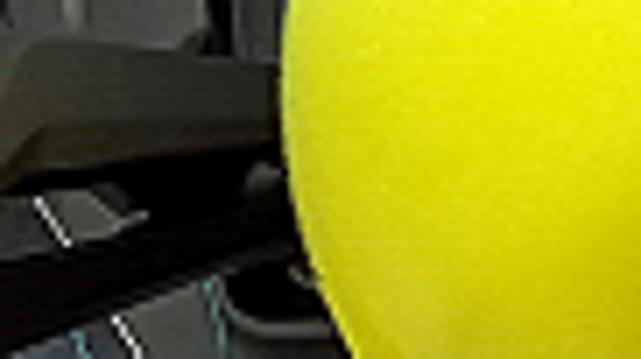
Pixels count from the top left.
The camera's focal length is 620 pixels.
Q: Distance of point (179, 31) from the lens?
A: 49 centimetres
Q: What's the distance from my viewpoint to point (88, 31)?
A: 54 centimetres
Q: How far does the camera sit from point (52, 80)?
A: 16 centimetres
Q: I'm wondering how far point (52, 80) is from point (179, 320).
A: 37 centimetres
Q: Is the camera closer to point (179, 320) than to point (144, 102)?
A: nope
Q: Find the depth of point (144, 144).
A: 18 centimetres
